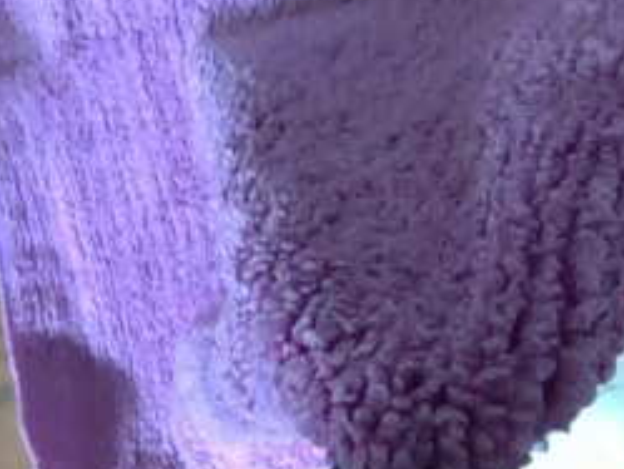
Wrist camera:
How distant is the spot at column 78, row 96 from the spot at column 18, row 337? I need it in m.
Close to 0.084m.

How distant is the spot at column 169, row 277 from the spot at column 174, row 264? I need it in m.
Close to 0.005m.

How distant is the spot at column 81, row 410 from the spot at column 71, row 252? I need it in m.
Close to 0.052m.

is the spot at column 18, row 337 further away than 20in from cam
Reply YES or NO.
NO.

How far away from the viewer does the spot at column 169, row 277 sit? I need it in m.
Around 0.262m.

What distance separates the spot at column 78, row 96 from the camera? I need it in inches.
I'd estimate 10.4in.

